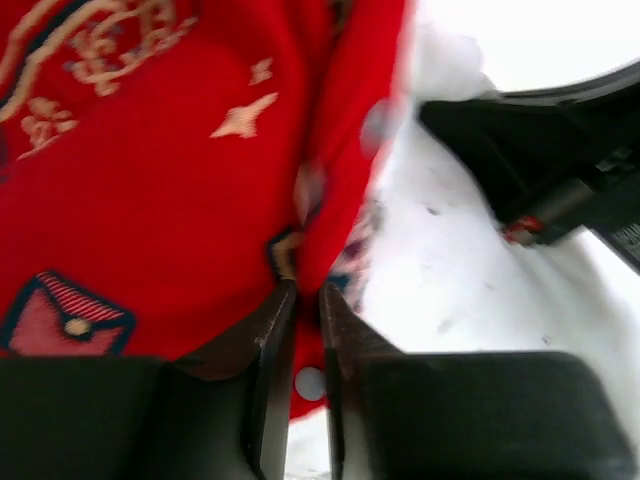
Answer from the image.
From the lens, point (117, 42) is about 16.2 cm away.
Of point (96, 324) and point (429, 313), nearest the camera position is point (96, 324).
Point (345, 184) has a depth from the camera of 14.9 cm.
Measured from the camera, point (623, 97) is 16.2 cm away.
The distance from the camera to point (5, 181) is 14.9 cm.
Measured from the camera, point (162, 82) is 16.0 cm away.
